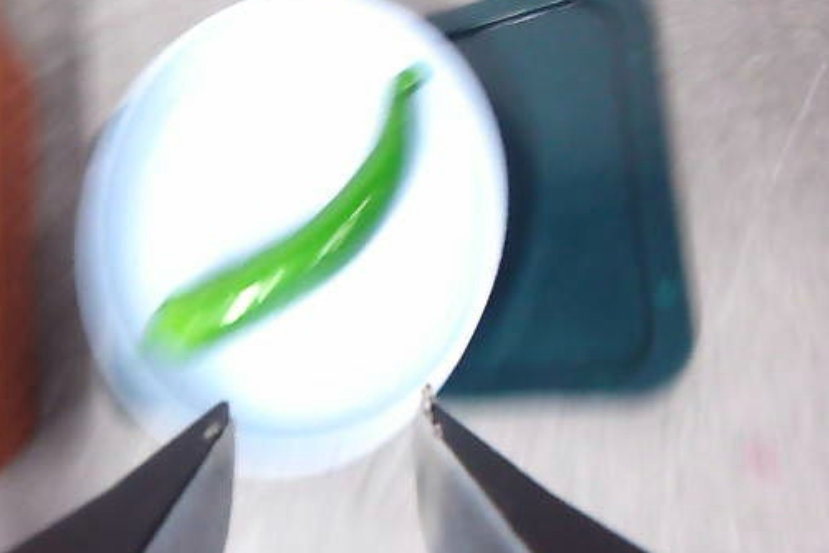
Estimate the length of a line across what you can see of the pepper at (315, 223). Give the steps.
Real size ~ 13.8 cm
Edge pixels: (177, 358), (409, 132)
Apparent size = sqrt((409 - 177)**2 + (358 - 132)**2) = 324 px
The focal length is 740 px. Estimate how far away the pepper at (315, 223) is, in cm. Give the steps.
Depth = focal length * real size / apparent size = 740 * 13.8 / 324 = 31.5 cm
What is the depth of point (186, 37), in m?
0.335
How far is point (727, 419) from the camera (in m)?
0.250
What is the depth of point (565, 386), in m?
0.271
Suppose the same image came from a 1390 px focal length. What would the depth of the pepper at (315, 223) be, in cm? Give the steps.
Depth = focal length * real size / apparent size = 1390 * 13.8 / 324 = 59.2 cm
